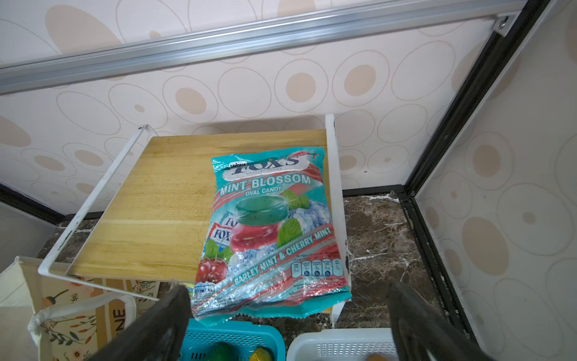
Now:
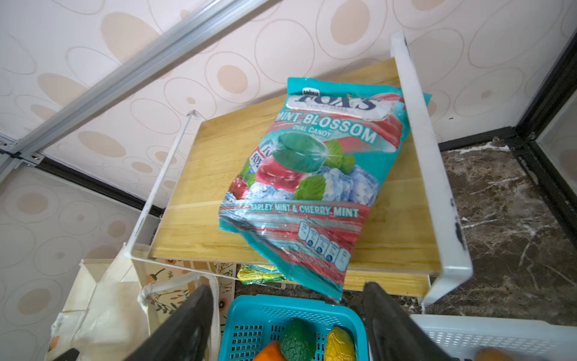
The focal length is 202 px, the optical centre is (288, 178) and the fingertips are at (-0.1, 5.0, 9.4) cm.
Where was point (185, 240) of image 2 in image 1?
[120, 258]
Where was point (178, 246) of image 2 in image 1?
[111, 263]
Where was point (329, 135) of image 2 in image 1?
[280, 188]
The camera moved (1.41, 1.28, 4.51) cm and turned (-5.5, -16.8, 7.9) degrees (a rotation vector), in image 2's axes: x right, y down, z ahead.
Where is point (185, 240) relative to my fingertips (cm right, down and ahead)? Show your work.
Same point in image 1: (120, 258)
Lens distortion: small
Without the rotation = (120, 258) rotated by (5.5, 16.8, -7.9) degrees = (214, 240)
Disparity in x = 214 - 185 = 29 px
Pixels from centre = 214 - 288 = -74 px
Depth = (focal length * move right - pixels from centre * move ahead) / disparity = (202 * 1.41 - (-74) * 4.51) / 29 = (284.82 - (-333.74)) / 29 = 618.56 / 29 = 21.3 cm
Right of the camera ~ -10.9 cm
Down from the camera ~ 6.2 cm
Offset = (right, down, depth) - fingertips = (-10.9, 6.2, 21.3) - (-0.1, 5.0, 9.4) = (-10.8, 1.2, 11.9) cm
Between the fingers? no
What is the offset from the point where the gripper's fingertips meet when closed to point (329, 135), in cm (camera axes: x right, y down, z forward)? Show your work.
Same point in image 1: (280, 188)
Lens distortion: small, but non-square pixels can throw off triangulation
Depth ~ 15.4 cm
Right of the camera ~ 3.1 cm
Down from the camera ~ -3.1 cm
Offset = (right, down, depth) - fingertips = (3.1, -3.1, 15.4) - (-0.1, 5.0, 9.4) = (3.2, -8.1, 6.0) cm
Between the fingers? no
